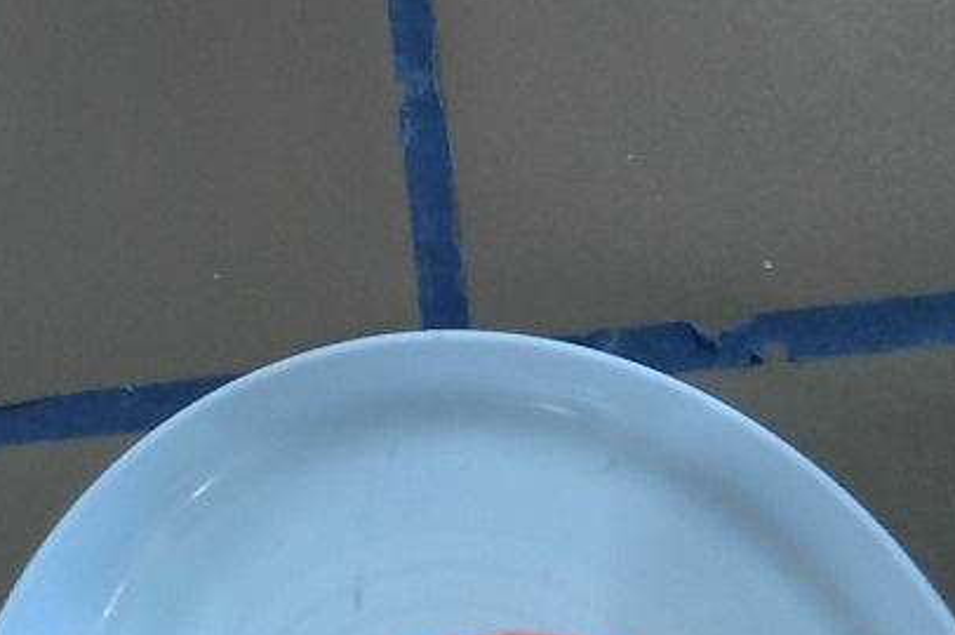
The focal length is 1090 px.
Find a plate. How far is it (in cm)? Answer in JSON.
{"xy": [377, 499], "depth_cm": 20.4}
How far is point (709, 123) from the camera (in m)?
0.212
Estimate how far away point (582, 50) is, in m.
0.221
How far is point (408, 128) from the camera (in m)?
0.225
